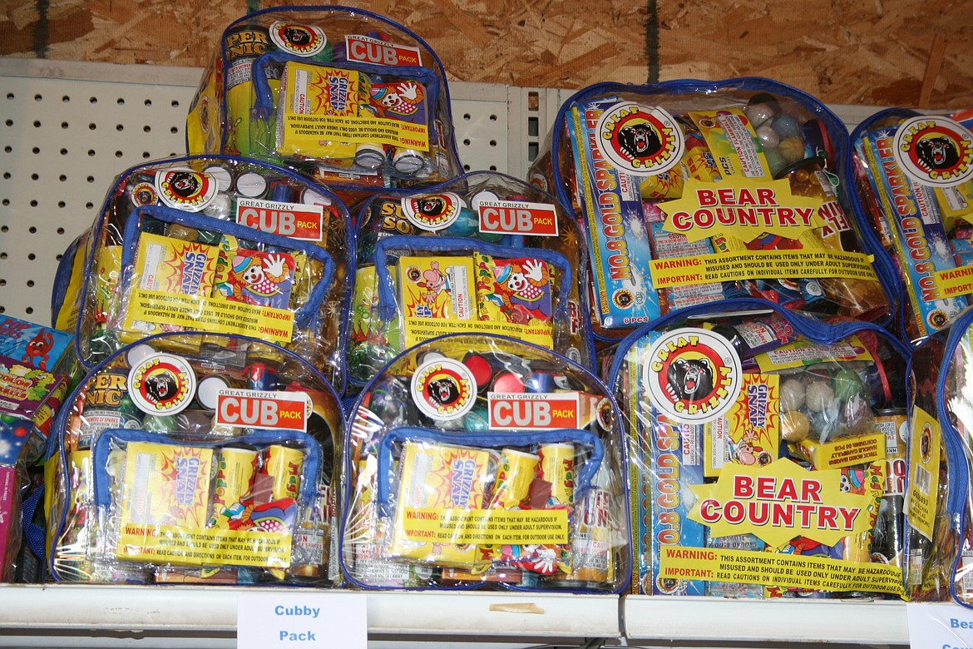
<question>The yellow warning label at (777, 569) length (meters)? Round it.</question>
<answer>0.33 m</answer>
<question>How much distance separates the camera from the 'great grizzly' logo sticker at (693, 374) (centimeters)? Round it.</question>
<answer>204 cm</answer>
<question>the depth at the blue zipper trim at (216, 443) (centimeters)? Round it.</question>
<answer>187 cm</answer>
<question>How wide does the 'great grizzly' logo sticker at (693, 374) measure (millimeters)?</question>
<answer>135 mm</answer>
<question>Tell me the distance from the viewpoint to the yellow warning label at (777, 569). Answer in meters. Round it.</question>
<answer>1.95 m</answer>
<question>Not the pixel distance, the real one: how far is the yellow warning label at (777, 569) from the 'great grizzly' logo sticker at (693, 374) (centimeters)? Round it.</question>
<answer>30 cm</answer>
